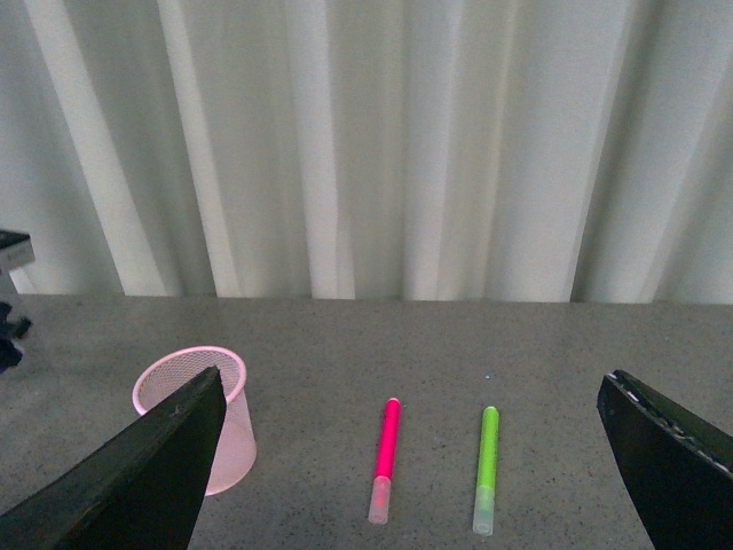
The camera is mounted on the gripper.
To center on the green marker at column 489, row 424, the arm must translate right.
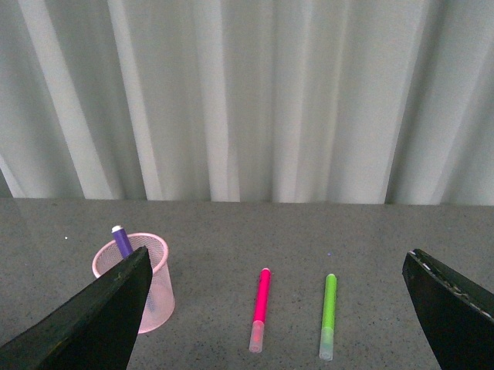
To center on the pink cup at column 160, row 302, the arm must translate left.
